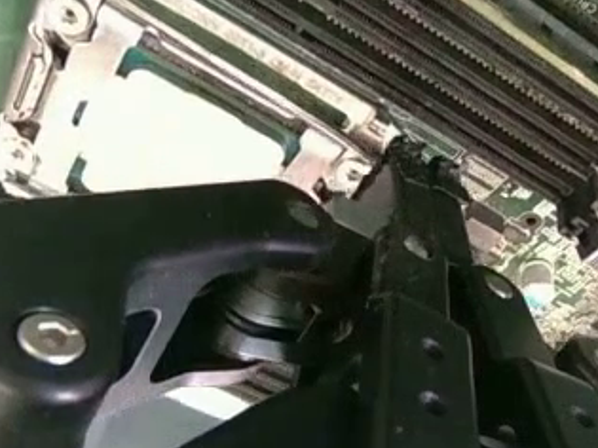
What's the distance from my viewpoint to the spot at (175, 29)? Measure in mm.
160
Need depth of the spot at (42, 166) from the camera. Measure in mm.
189
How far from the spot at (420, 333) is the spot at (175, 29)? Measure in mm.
96
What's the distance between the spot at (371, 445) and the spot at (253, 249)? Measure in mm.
36
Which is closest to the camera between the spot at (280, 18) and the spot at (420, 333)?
spot at (420, 333)
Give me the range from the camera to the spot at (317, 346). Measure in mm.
111
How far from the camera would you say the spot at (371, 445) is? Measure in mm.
72
